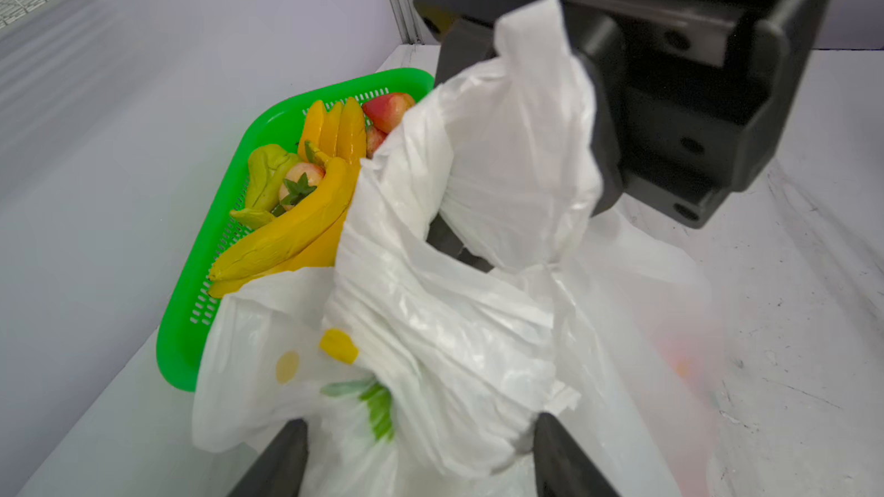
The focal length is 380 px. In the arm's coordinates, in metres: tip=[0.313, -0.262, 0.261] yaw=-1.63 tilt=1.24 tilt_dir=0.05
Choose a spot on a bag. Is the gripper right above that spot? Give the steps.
Bag: at (486, 349)
Spot straight below the gripper: (422, 439)
Offset right in the picture ~ 0.020 m
Offset up in the picture ~ 0.011 m
Picture right, in the arm's axes = (cos(yaw), sin(yaw)) = (cos(-1.63), sin(-1.63)) = (-0.059, -0.998)
Picture up, in the arm's axes = (-sin(yaw), cos(yaw)) = (0.998, -0.059)
Move = offset right * picture right + offset up * picture up = 0.020 * (-0.059, -0.998) + 0.011 * (0.998, -0.059) = (0.010, -0.021) m
Goal = tip + move = (0.313, -0.262) + (0.010, -0.021) = (0.323, -0.283) m
Distance to move = sqrt(0.010**2 + (-0.021)**2) = 0.023 m
Lined up (within 0.02 m)? 0.023 >= 0.02, so no
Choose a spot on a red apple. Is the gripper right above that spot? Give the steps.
Red apple: at (385, 110)
Spot straight below the gripper: (422, 439)
Offset right in the picture ~ -0.090 m
Offset up in the picture ~ 0.395 m
Picture right, in the arm's axes = (cos(yaw), sin(yaw)) = (cos(-1.63), sin(-1.63)) = (-0.059, -0.998)
Picture up, in the arm's axes = (-sin(yaw), cos(yaw)) = (0.998, -0.059)
Move = offset right * picture right + offset up * picture up = -0.090 * (-0.059, -0.998) + 0.395 * (0.998, -0.059) = (0.400, 0.067) m
Goal = tip + move = (0.313, -0.262) + (0.400, 0.067) = (0.713, -0.195) m
Distance to move = sqrt(0.400**2 + 0.067**2) = 0.406 m
Lined up (within 0.02 m)? 0.406 >= 0.02, so no
